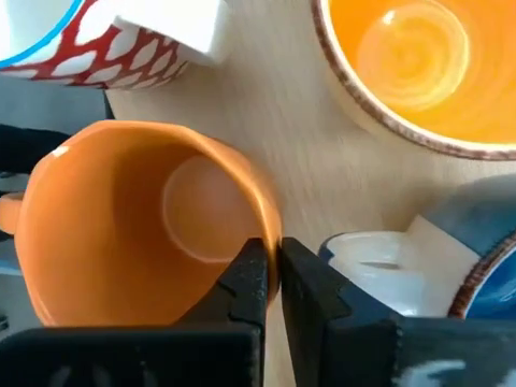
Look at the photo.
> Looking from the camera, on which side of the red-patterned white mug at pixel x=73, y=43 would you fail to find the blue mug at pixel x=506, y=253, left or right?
Left.
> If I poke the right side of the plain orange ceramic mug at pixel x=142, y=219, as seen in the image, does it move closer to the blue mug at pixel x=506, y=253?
No.
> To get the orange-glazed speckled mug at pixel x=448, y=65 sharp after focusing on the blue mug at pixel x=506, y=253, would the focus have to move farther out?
Yes.
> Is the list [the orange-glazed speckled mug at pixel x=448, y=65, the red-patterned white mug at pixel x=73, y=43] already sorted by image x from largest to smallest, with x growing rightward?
Yes.
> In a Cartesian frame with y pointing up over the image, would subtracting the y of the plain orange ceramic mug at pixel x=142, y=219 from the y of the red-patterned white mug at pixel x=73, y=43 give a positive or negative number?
Positive.
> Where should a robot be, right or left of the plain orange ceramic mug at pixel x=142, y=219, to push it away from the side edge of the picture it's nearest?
Left.
